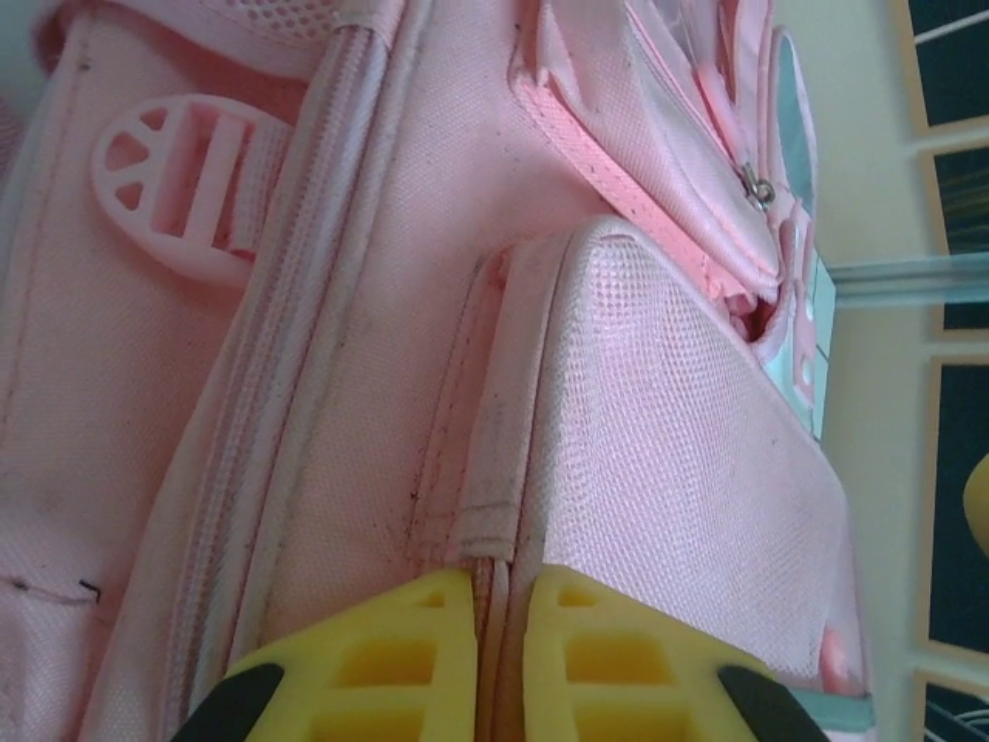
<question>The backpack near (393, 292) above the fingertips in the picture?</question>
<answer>yes</answer>
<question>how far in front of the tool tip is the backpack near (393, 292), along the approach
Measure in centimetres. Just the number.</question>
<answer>3.0</answer>
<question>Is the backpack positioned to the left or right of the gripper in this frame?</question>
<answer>left</answer>
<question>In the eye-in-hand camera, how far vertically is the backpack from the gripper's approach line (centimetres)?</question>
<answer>up by 3.9</answer>
